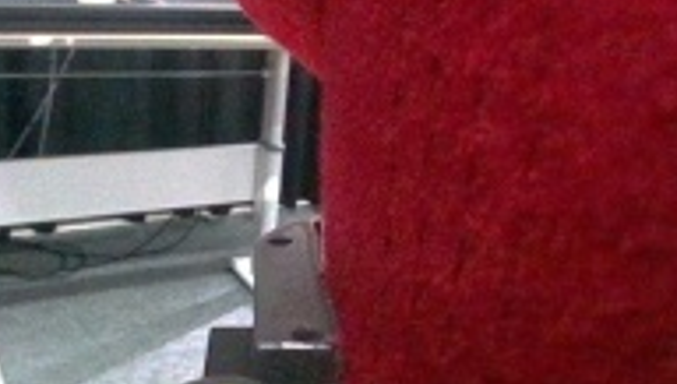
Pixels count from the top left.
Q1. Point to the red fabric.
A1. <587, 262>

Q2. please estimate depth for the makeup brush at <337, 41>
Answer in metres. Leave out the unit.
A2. makeup brush not visible

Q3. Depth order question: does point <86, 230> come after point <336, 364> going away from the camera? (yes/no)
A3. yes

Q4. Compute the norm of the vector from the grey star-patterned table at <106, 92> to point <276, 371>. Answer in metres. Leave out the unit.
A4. not in frame

